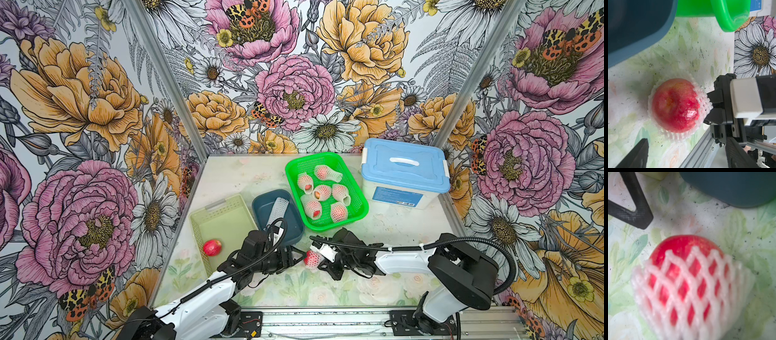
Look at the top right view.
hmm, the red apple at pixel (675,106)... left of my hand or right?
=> Left for the red apple at pixel (675,106).
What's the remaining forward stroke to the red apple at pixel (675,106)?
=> 35 millimeters from the fingertips.
